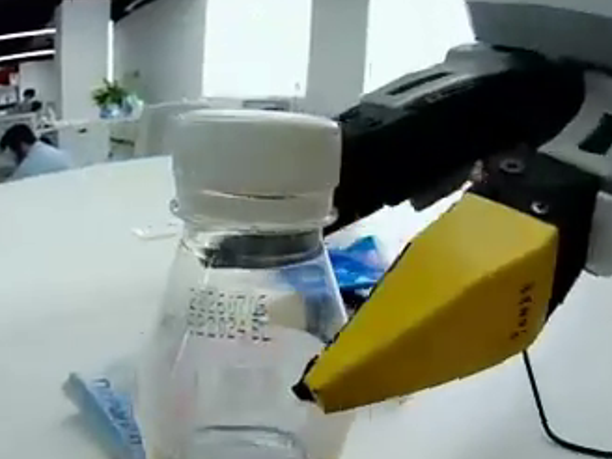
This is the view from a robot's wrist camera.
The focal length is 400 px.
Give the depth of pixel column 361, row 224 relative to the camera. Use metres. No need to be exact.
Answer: 0.6 metres
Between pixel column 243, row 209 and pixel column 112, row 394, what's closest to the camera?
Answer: pixel column 243, row 209
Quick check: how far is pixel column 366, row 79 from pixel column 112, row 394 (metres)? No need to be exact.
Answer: 3.1 metres
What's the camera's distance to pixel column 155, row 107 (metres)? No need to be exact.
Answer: 1.8 metres
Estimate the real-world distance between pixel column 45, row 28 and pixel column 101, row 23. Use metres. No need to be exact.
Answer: 0.9 metres
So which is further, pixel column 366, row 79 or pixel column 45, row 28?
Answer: pixel column 45, row 28
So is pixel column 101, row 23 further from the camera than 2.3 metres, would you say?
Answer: yes
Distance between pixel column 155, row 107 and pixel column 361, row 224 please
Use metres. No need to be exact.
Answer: 1.5 metres
